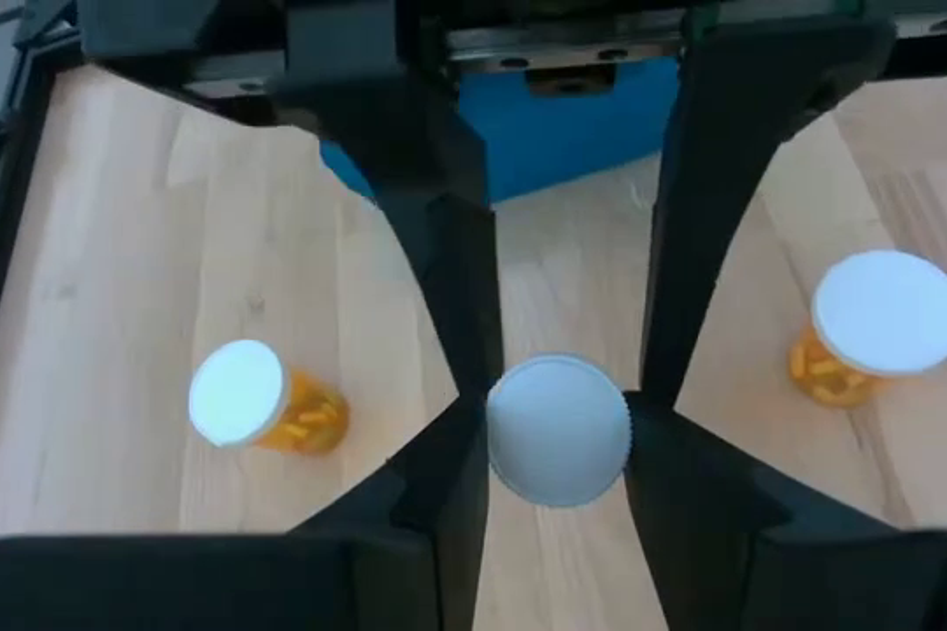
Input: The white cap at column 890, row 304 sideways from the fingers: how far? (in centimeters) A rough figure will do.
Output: 12 right
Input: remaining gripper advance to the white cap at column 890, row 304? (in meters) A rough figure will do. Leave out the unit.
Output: 0.09
